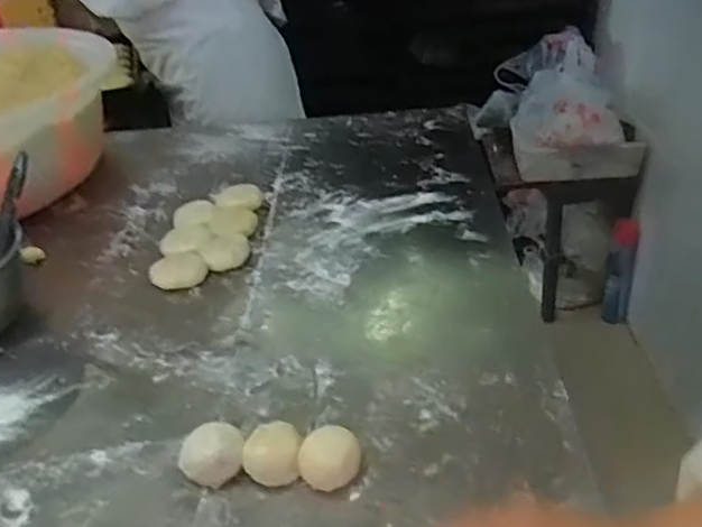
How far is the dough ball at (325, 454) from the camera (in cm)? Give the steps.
Opposite edges: (329, 424), (329, 492)
True span ≈ 5.0 cm
Span in pixels = 492 - 424 = 68 px
Focal length ≈ 640 px
Depth = focal length × true span / span in pixels = 640 × 5.0 / 68 = 47.1 cm
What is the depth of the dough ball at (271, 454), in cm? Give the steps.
Opposite edges: (274, 420), (274, 487)
True span ≈ 5.0 cm
Span in pixels = 487 - 420 = 67 px
Depth = focal length × true span / span in pixels = 640 × 5.0 / 67 = 47.8 cm
